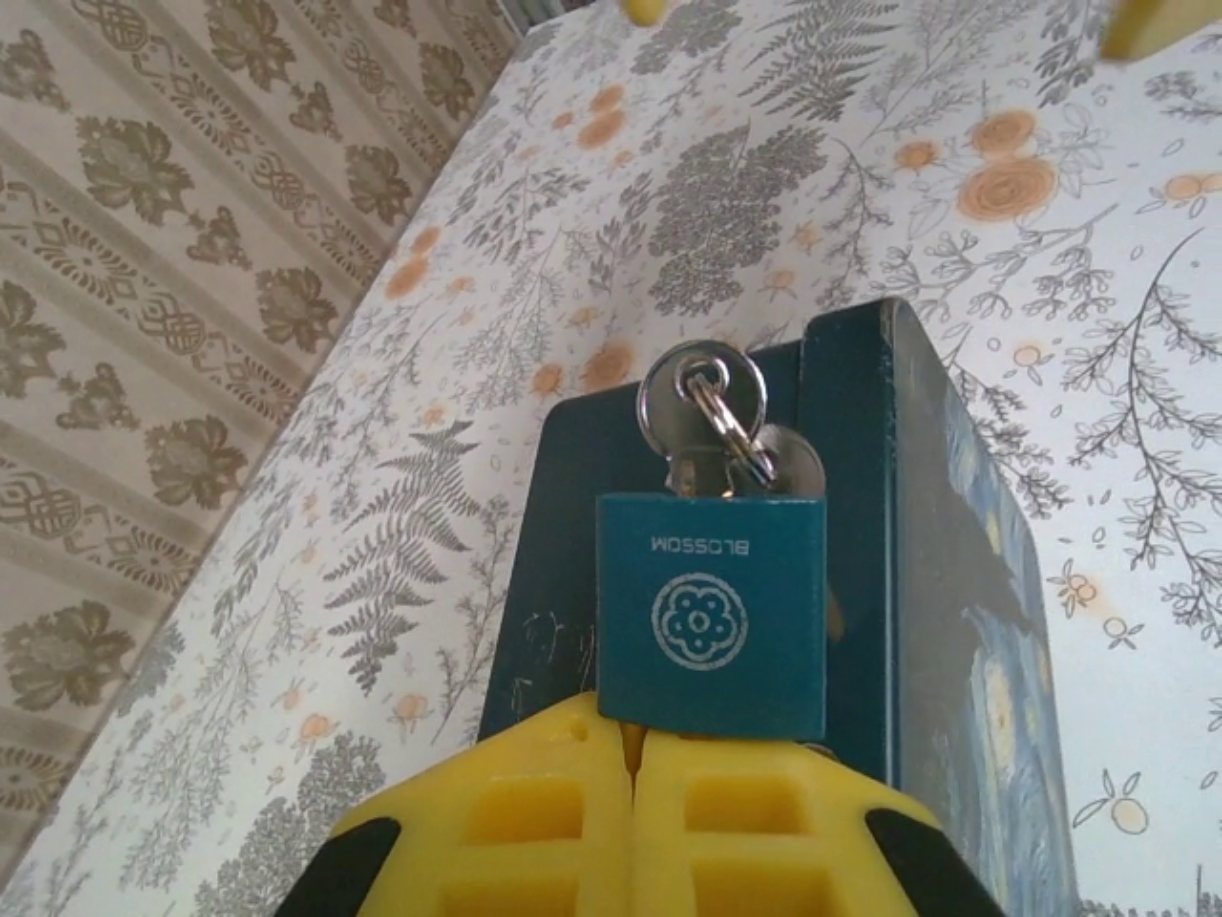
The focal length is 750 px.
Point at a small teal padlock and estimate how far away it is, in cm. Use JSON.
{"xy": [711, 574], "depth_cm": 7.9}
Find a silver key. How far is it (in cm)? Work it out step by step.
Location: (676, 428)
Edge pixels: (638, 418), (762, 418)
Span in pixels = 762 − 638 = 124 px
Actual span ≈ 1.5 cm
Depth = focal length × actual span ÷ span in pixels = 750 × 1.5 ÷ 124 = 9.1 cm
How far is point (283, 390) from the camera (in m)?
0.581
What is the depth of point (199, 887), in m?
0.338
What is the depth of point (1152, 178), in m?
0.304
